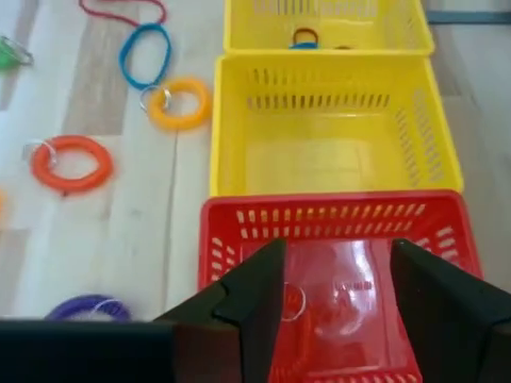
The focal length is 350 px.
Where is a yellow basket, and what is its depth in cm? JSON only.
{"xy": [330, 126], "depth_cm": 28.9}
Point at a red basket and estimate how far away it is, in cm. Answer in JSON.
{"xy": [342, 336], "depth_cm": 22.4}
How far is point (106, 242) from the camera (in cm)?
23.9
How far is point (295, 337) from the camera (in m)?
0.219
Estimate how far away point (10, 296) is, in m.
0.221
